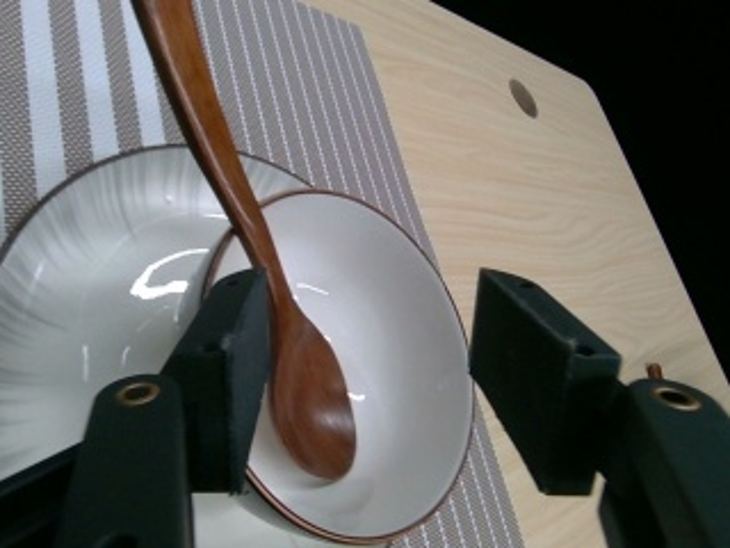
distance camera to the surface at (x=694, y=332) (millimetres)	633
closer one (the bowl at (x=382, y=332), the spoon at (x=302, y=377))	spoon
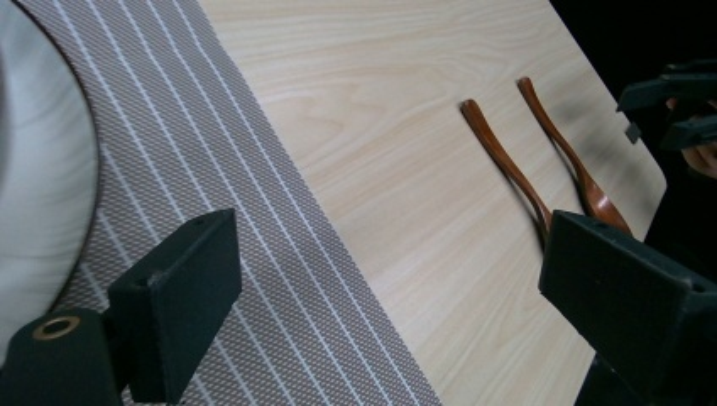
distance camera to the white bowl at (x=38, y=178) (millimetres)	123
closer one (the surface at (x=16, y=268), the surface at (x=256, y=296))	surface at (x=16, y=268)
